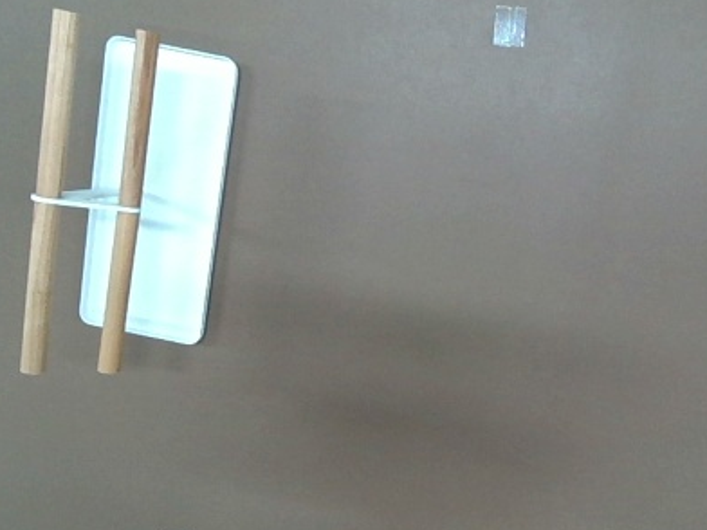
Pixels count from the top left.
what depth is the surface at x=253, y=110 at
Approx. 23.0 in
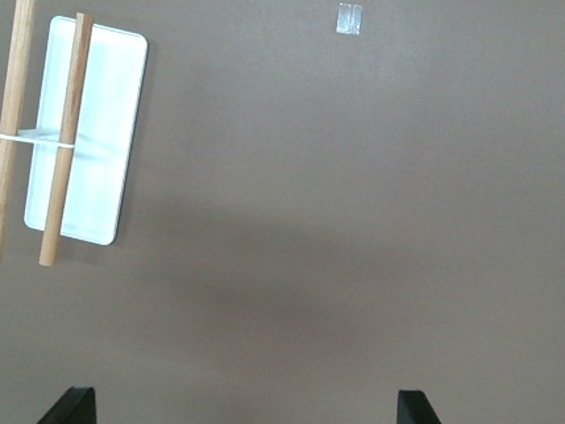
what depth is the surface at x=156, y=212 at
Approx. 23.1 in
